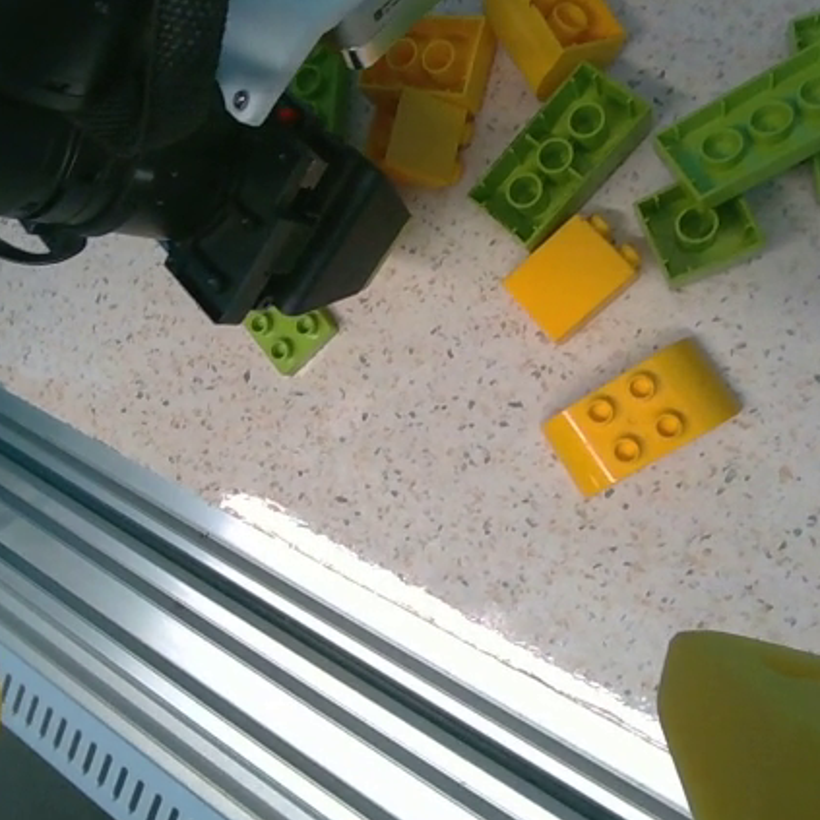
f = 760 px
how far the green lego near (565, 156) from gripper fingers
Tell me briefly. Looks like 24.2 cm.
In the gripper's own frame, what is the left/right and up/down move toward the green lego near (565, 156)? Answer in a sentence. The gripper should go 9.1 cm right and 2.5 cm up.
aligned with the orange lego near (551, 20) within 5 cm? No.
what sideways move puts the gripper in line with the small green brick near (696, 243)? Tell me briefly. 12.8 cm right, more or less.
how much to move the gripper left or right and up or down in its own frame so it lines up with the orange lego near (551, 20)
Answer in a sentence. Move 8.3 cm right and 7.1 cm up.
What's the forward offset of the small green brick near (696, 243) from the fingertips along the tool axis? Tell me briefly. The small green brick near (696, 243): 18.5 cm.
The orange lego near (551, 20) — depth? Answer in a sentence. I'd say 27.2 cm.
